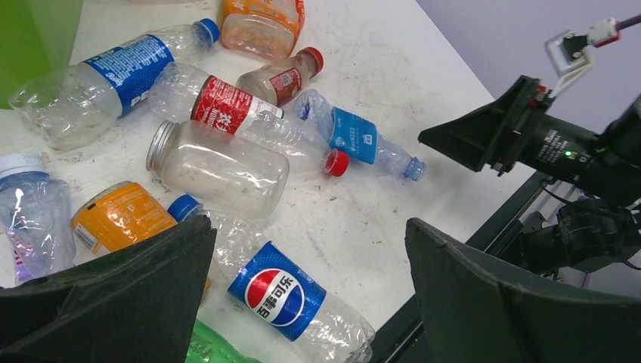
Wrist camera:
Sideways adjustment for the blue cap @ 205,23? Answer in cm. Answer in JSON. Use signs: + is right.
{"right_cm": -14.0}
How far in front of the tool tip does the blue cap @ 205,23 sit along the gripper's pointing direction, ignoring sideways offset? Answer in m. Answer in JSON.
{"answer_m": 0.330}
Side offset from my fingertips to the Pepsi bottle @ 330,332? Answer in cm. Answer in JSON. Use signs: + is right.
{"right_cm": 1.6}
